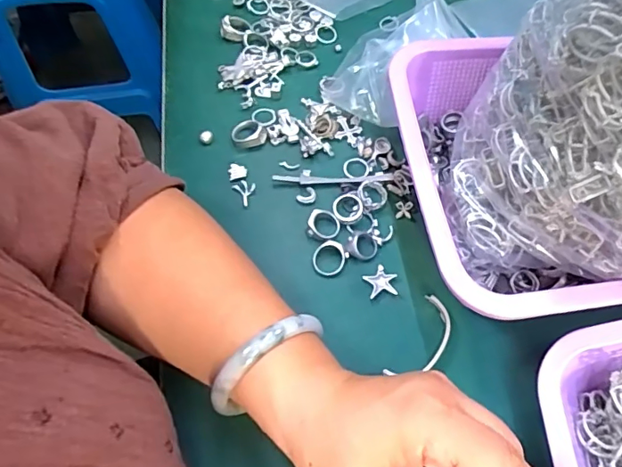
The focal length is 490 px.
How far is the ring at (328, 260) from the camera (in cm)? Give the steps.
Edge pixels: (329, 239), (329, 277)
Physical span ~ 2.7 cm
Span in pixels = 277 - 239 = 38 px
Depth = focal length * physical span / span in pixels = 490 * 2.7 / 38 = 34.8 cm
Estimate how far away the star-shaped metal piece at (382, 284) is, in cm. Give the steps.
Edge pixels: (380, 264), (392, 295)
Physical span ~ 2.4 cm
Span in pixels = sqrt((392 - 380)**2 + (295 - 264)**2) = 33 px
Depth = focal length * physical span / span in pixels = 490 * 2.4 / 33 = 35.6 cm
